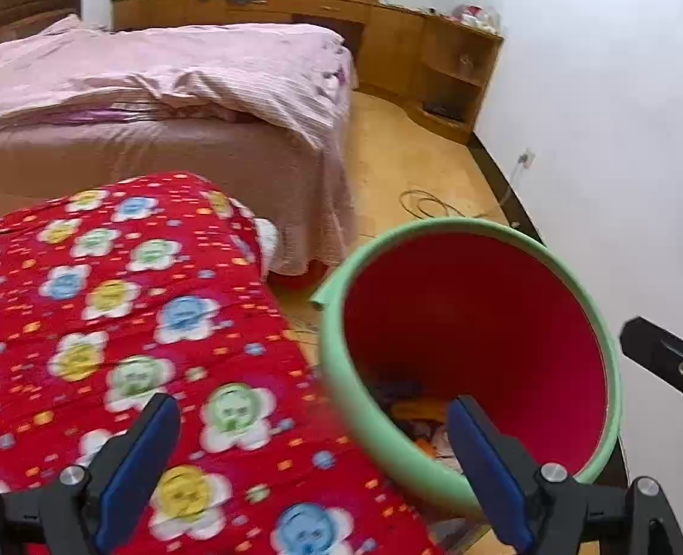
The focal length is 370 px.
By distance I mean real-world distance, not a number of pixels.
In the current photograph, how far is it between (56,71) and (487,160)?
2156mm

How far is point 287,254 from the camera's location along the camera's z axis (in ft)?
2.784

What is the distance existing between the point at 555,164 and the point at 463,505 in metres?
1.497

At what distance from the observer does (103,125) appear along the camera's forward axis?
0.694 m

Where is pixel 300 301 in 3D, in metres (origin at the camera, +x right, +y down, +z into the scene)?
(-0.104, 0.061, 0.927)

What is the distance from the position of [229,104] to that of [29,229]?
540mm

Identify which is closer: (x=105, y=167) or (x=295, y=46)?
(x=105, y=167)

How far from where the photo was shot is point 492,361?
1.202ft

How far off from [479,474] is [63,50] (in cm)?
231.7

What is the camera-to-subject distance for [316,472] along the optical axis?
0.160 meters

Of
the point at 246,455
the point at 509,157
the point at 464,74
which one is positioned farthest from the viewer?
the point at 464,74

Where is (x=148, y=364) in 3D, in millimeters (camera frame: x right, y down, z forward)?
(-109, 48, 184)

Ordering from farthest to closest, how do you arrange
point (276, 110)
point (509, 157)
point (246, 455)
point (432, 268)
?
point (509, 157) → point (276, 110) → point (432, 268) → point (246, 455)

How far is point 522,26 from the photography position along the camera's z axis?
1513mm

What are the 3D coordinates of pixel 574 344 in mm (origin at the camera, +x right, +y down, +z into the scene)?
(211, 57, 281)

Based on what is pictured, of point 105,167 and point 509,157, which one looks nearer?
point 105,167

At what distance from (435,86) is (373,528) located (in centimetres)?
275.5

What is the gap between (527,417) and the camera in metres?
0.320

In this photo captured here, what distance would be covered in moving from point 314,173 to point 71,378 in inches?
26.26

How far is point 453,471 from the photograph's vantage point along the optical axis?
0.156 meters

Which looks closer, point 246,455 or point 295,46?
point 246,455

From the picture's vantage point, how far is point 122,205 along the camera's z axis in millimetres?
290

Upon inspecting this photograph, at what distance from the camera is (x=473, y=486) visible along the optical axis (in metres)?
0.088
